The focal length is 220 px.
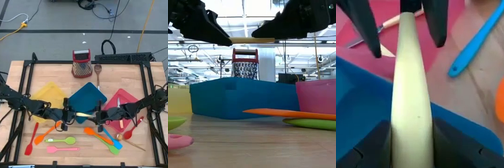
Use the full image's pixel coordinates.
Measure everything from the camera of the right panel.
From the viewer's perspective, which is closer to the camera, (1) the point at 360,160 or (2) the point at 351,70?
(1) the point at 360,160

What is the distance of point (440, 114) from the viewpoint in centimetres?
19.5

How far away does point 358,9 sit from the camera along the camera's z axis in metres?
0.114

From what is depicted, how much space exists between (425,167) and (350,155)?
0.121 ft

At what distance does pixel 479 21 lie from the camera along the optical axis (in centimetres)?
32.6

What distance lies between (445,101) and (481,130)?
0.100m

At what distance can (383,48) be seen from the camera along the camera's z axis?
0.348m

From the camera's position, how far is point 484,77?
0.890 feet

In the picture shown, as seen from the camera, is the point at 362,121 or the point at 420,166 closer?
the point at 420,166

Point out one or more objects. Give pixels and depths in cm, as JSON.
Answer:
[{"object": "pale-handled utensil", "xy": [411, 117], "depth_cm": 10.0}]

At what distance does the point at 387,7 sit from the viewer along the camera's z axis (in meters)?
0.420

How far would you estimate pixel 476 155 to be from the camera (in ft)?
0.234

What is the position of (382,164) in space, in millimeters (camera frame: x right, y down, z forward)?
(-12, 26, 70)

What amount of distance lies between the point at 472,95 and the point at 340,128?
7.06 inches

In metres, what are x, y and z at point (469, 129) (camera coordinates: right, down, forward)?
(0.038, 0.036, 0.179)

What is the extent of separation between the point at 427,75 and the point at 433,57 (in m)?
0.028

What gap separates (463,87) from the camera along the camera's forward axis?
27.2cm

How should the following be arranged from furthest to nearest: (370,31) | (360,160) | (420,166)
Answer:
(370,31)
(420,166)
(360,160)
